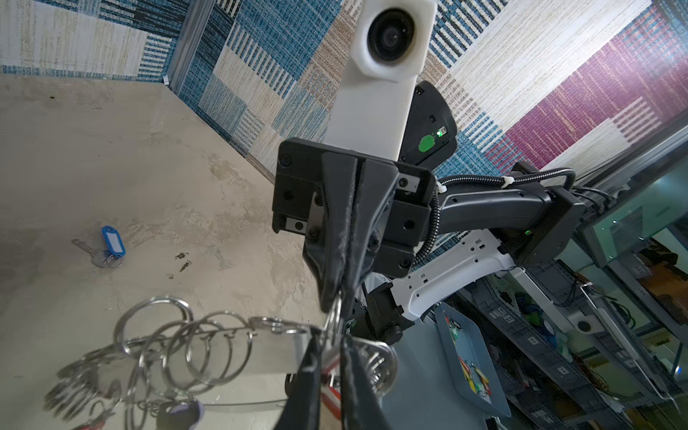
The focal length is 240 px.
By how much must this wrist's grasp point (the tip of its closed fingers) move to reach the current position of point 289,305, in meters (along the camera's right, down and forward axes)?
(-0.079, 0.130, 0.381)

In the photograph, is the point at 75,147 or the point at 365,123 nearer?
the point at 365,123

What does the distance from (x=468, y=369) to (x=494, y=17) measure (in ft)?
2.852

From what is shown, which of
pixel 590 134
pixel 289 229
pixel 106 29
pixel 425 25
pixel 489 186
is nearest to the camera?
pixel 425 25

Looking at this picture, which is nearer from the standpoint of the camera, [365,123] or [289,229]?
[365,123]

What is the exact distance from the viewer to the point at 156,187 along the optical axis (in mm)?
450

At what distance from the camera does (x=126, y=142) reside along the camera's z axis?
470 mm

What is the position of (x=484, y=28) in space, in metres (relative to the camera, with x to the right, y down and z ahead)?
(0.339, -0.365, 0.526)

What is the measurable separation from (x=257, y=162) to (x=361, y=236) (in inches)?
29.08

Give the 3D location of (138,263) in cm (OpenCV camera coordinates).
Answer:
(-27.6, 7.6, 34.8)

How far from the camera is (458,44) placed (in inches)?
21.53

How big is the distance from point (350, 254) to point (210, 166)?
589 mm

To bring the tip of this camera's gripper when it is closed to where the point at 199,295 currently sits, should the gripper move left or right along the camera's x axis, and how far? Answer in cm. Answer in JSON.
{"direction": "left", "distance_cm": 20.3}

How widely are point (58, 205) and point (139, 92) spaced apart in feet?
1.242

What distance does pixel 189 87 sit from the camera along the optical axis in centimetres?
73.3

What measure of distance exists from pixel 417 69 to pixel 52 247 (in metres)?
0.439

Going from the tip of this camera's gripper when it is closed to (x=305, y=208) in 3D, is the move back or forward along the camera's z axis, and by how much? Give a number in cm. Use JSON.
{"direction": "forward", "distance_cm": 7.3}

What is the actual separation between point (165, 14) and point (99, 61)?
18.4cm

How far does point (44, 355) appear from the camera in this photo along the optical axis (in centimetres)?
23.9

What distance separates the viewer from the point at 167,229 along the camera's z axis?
0.411 m

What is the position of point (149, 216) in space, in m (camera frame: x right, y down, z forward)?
(-0.302, 0.014, 0.404)

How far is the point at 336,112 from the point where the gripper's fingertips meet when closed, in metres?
0.122

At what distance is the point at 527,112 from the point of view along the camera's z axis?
1.865 ft

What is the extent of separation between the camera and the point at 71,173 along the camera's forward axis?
36.5cm

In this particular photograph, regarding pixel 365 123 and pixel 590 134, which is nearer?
pixel 365 123

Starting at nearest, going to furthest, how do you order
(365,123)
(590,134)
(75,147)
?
(365,123) < (75,147) < (590,134)

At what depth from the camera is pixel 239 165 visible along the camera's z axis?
67.0cm
